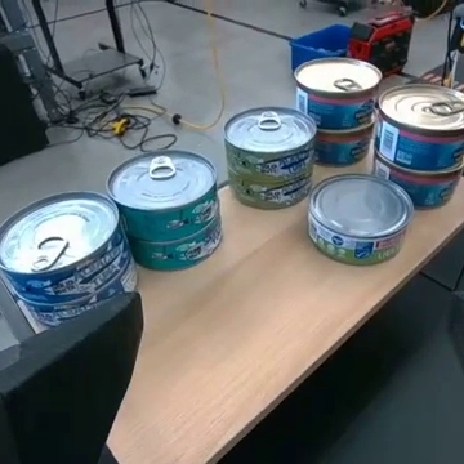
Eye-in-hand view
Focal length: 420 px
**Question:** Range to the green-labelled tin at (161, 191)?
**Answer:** 32.4 cm

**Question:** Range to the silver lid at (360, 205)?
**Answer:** 34.8 cm

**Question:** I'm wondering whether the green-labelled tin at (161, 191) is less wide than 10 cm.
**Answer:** Yes

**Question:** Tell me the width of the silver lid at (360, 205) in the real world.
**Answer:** 8.5 cm

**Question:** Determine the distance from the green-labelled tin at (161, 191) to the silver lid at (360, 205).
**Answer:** 16.2 cm

